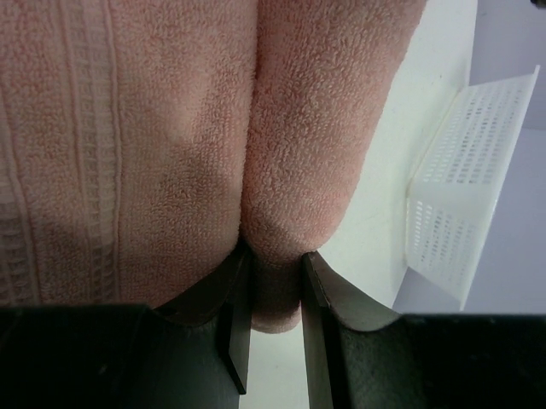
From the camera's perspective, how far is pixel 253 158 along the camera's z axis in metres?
0.11

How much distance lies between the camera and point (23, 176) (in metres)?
0.08

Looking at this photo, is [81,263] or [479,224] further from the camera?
[479,224]

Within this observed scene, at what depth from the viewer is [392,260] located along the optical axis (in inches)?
19.80

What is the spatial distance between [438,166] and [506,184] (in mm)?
348

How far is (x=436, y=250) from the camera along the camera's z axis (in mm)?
485

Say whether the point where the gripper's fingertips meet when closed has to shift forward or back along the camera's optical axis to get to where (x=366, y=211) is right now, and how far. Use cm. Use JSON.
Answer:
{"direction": "forward", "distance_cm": 19.5}

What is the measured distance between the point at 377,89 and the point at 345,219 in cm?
20.5

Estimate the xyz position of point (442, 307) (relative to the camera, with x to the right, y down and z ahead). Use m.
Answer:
(0.307, 0.184, 0.630)

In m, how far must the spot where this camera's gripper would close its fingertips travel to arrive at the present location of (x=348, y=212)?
0.17

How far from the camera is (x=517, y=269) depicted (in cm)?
61.1

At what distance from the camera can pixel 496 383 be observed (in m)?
0.03

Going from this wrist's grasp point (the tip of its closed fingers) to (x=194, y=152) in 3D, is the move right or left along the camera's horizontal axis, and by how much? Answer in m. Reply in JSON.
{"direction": "left", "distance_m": 0.025}

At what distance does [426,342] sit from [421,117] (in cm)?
44.7

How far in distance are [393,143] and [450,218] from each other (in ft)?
0.46

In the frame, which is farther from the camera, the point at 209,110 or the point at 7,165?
the point at 209,110

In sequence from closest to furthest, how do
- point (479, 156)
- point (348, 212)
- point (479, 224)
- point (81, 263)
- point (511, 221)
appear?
point (81, 263), point (348, 212), point (479, 224), point (479, 156), point (511, 221)

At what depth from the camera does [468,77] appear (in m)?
0.64

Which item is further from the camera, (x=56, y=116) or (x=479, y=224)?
(x=479, y=224)

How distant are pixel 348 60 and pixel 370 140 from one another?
31mm

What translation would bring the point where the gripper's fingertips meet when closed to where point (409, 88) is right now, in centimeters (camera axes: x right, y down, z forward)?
(13.8, -14.7, 20.3)

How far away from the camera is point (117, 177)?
9.2cm

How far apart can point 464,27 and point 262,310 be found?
1.812 feet

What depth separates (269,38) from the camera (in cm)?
10.0

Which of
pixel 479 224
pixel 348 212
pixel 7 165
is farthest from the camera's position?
pixel 479 224

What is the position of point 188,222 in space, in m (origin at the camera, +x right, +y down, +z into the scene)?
(-0.030, 0.004, 0.110)

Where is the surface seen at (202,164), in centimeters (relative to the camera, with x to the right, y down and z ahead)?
(-2.4, -1.4, 10.5)
